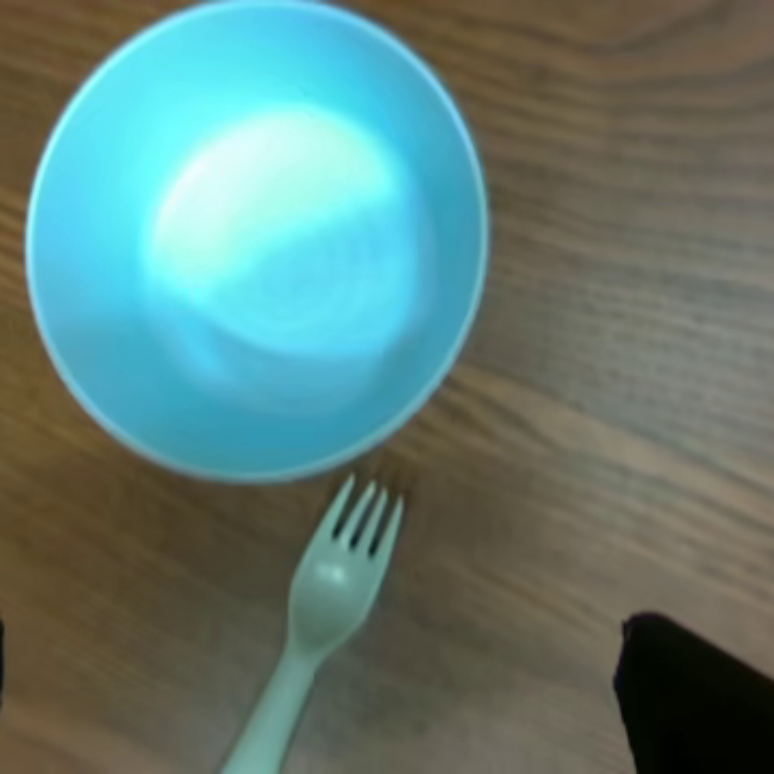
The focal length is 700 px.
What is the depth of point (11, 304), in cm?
24.3
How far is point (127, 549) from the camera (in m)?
0.237
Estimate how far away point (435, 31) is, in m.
0.209
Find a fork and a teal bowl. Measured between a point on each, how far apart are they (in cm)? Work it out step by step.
Fork: pixel (340, 572), depth: about 21.5 cm
Teal bowl: pixel (259, 228), depth: about 22.1 cm
Offset across the image: about 11.0 cm
Depth offset = 22.1 - 21.5 = 0.6 cm
Distance = sqrt(offset across the image^2 + depth offset^2) = sqrt(11.0^2 + 0.6^2) = 11.0 cm
